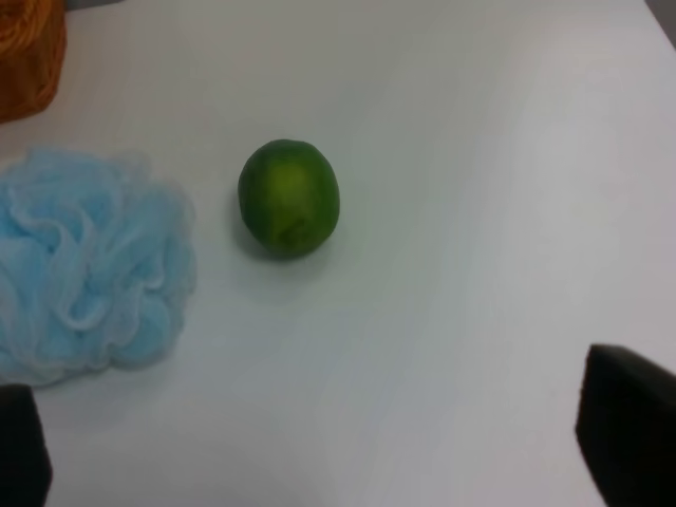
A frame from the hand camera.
When the point at (537, 397) and the point at (651, 470) are compared by camera distance, the farther is the point at (537, 397).
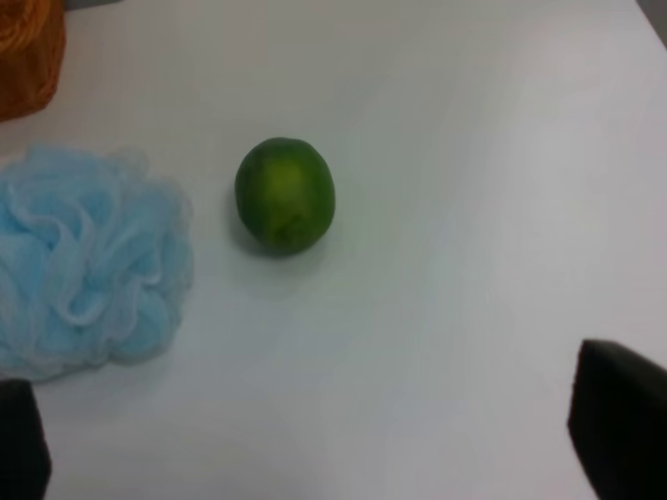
When the point at (524, 361) and the point at (233, 363) are compared by camera distance, the farther is the point at (233, 363).
